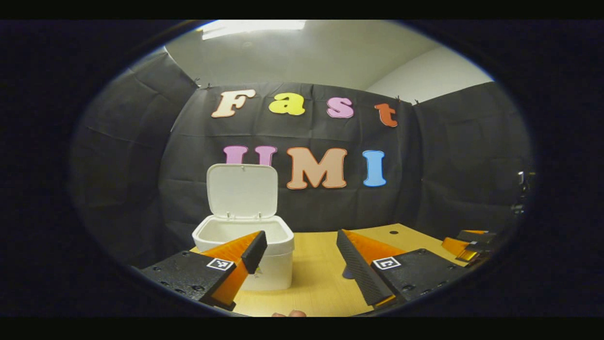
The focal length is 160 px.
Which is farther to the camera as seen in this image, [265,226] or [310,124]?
[310,124]

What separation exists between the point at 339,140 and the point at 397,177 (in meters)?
0.47

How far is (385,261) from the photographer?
2.63 inches

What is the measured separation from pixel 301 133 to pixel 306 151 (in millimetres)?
122

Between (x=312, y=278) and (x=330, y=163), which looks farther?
(x=330, y=163)

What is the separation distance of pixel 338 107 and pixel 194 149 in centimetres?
93.7

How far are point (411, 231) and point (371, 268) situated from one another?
982 mm

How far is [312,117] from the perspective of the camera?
851 mm

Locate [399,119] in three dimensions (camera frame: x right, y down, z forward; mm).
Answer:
(671, -398, 848)

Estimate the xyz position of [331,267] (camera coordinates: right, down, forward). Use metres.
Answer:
(0.115, 0.428, 0.470)

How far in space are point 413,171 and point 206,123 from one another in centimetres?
139.7

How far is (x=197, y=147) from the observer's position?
2.527 feet

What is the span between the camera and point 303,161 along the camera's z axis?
825 millimetres

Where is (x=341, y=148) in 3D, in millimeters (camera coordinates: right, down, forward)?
(226, -140, 844)

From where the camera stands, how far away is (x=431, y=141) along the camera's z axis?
69.0cm

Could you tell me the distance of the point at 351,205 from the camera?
33.01 inches

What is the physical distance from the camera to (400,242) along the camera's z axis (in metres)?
0.61

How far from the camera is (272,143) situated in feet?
2.68

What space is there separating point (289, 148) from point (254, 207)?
19.36 inches

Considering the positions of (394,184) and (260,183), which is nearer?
(260,183)

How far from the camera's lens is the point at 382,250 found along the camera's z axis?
0.286 ft
